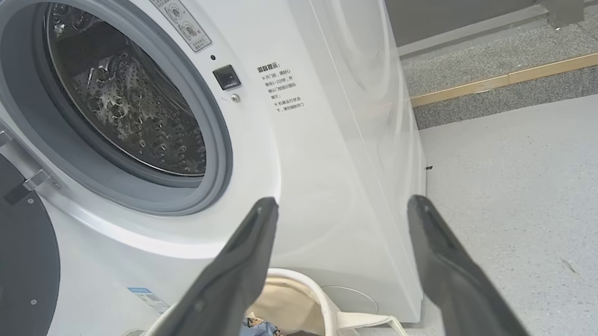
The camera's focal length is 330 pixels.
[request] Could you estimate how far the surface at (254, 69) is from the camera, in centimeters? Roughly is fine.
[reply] ~30 centimeters
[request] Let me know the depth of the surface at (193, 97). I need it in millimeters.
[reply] ~366 millimeters
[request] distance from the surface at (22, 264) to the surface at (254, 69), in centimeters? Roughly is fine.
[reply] ~48 centimeters
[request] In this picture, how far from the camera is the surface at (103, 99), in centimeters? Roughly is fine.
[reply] ~58 centimeters
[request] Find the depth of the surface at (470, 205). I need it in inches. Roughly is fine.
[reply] ~27 inches
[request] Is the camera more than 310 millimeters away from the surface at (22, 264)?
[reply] yes
